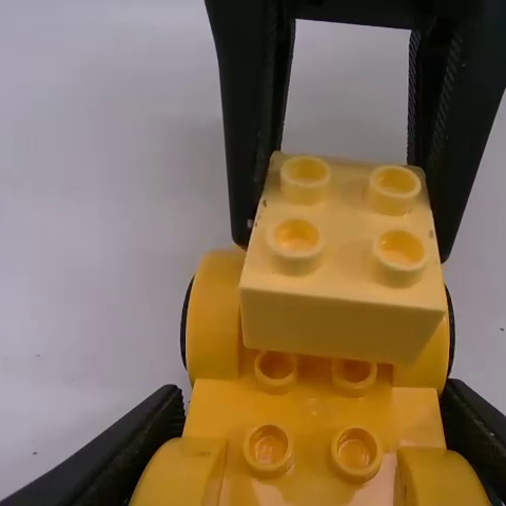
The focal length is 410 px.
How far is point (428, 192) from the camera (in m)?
0.082
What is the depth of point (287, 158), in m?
0.084
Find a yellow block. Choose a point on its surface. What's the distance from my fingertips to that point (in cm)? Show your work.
Where the fingertips would meet: pixel (310, 406), depth: about 9.5 cm
Yellow block: pixel (343, 276), depth: about 6.8 cm
Forward = object depth - fingertip depth = 6.8 - 9.5 = -2.7 cm
Right of the fingertips: about 0.5 cm
Down from the fingertips: about -3.1 cm
Straight-line distance = sqrt(forward^2 + right^2 + down^2) = sqrt((-2.7)^2 + 0.5^2 + (-3.1)^2) = 4.1 cm
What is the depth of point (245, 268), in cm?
6.8
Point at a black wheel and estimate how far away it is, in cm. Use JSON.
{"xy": [183, 324], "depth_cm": 9.3}
